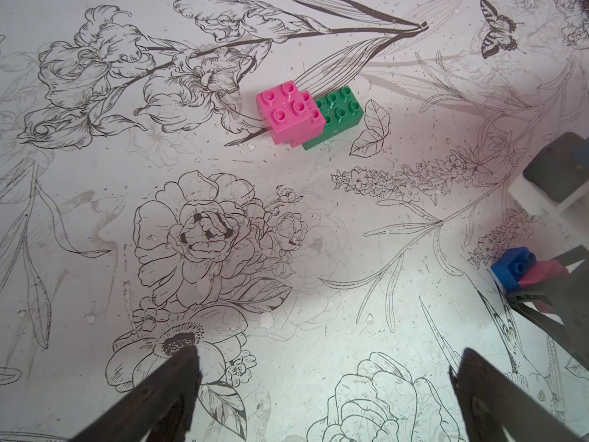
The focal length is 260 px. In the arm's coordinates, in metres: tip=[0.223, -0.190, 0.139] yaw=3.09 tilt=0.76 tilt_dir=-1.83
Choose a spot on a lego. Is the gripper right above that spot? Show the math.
Lego: at (288, 109)
Spot straight below the gripper: (299, 322)
Offset right in the picture: about -0.018 m
Offset up in the picture: about 0.144 m
Picture right, in the arm's axes = (cos(yaw), sin(yaw)) = (cos(3.09), sin(3.09)) = (-0.999, 0.052)
Picture up, in the arm's axes = (-sin(yaw), cos(yaw)) = (-0.052, -0.999)
Move = offset right * picture right + offset up * picture up = -0.018 * (-0.999, 0.052) + 0.144 * (-0.052, -0.999) = (0.010, -0.145) m
New position = tip + move = (0.223, -0.190) + (0.010, -0.145) = (0.233, -0.335) m
Length of the move = sqrt(0.010^2 + (-0.145)^2) = 0.145 m
Lined up (within 0.02 m)? 0.145 >= 0.02, so no
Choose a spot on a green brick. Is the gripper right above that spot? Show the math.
Green brick: at (339, 108)
Spot straight below the gripper: (299, 322)
Offset right in the picture: about 0.029 m
Offset up in the picture: about 0.176 m
Picture right, in the arm's axes = (cos(yaw), sin(yaw)) = (cos(3.09), sin(3.09)) = (-0.999, 0.052)
Picture up, in the arm's axes = (-sin(yaw), cos(yaw)) = (-0.052, -0.999)
Move = offset right * picture right + offset up * picture up = 0.029 * (-0.999, 0.052) + 0.176 * (-0.052, -0.999) = (-0.038, -0.174) m
New position = tip + move = (0.223, -0.190) + (-0.038, -0.174) = (0.185, -0.364) m
Length of the move = sqrt((-0.038)^2 + (-0.174)^2) = 0.178 m
Lined up (within 0.02 m)? 0.178 >= 0.02, so no
